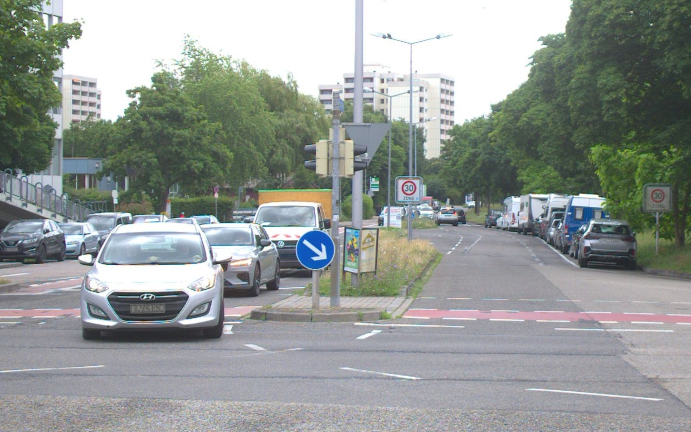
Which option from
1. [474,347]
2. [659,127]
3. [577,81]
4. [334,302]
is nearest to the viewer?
[474,347]

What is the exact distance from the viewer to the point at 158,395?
12.8 metres

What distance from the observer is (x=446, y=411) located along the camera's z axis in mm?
11641

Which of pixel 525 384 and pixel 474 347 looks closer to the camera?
pixel 525 384

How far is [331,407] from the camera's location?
38.4ft

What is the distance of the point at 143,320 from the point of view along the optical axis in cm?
1933

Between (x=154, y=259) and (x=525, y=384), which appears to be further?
(x=154, y=259)

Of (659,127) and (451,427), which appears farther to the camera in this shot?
(659,127)

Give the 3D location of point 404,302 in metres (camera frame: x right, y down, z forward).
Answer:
(1.02, 1.49, 26.99)

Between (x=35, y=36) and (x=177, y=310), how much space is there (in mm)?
15748

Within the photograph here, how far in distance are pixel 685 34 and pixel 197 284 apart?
2648 centimetres

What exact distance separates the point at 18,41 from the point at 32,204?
33.5 m

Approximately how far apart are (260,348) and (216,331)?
2.51 m

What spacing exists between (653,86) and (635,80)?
5994 millimetres

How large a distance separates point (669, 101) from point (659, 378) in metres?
38.1

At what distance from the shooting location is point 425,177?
55713mm

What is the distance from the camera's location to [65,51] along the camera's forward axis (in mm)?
33453

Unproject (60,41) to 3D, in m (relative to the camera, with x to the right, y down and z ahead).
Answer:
(-6.18, -3.76, 33.73)

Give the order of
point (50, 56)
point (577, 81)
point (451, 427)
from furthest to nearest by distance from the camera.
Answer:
point (577, 81) > point (50, 56) > point (451, 427)

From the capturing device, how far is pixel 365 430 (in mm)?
10499

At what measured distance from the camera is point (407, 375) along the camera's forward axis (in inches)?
579

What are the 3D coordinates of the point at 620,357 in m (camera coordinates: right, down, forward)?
(2.96, 1.51, 16.68)

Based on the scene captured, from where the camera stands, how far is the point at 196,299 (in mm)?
19481
